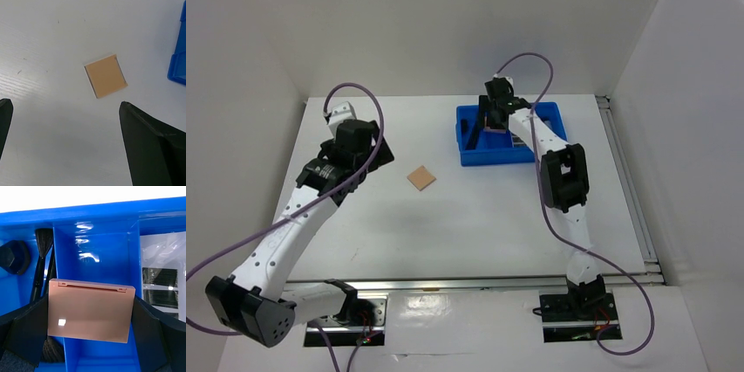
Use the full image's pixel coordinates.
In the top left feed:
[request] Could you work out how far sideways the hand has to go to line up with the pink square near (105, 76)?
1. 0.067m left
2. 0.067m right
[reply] 2
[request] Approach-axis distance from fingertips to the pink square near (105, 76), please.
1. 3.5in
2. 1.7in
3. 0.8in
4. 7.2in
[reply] 4
